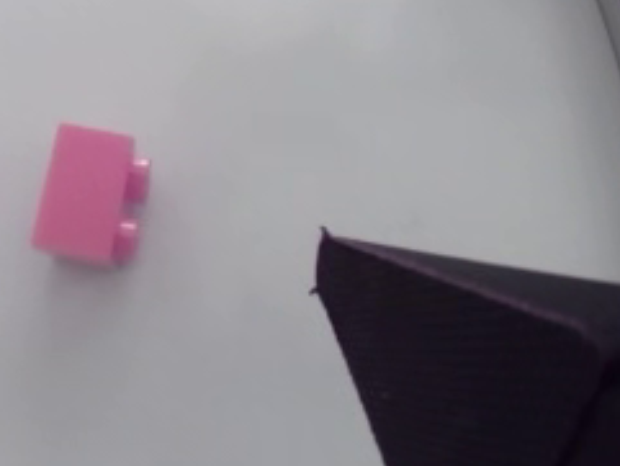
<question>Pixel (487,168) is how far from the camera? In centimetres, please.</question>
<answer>19.2 centimetres</answer>
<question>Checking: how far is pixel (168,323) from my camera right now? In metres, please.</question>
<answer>0.159 metres</answer>
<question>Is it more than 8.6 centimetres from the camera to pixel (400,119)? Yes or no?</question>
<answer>yes</answer>
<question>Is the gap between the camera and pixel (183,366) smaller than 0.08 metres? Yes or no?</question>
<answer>no</answer>
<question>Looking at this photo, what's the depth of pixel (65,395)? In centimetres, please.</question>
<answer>14.9 centimetres</answer>
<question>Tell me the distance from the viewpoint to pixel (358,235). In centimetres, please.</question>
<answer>17.7 centimetres</answer>
